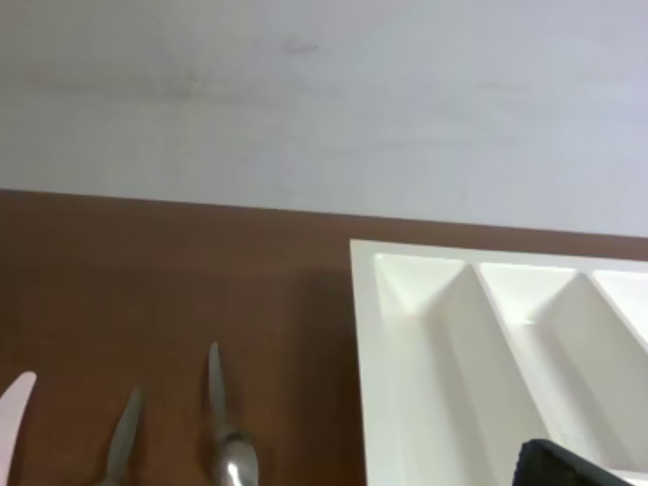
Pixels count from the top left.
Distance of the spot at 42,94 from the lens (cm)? 58.4 centimetres
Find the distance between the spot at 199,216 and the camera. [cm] 59.7 centimetres
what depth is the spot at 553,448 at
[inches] 3.6 inches
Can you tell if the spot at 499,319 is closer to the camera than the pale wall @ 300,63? Yep
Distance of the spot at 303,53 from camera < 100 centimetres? Yep
